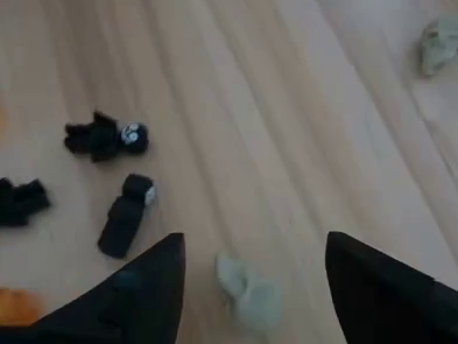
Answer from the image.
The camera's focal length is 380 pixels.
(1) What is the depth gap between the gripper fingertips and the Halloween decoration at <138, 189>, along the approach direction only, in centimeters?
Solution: 4.7
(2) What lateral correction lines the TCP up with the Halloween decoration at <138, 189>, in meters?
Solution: left: 0.043
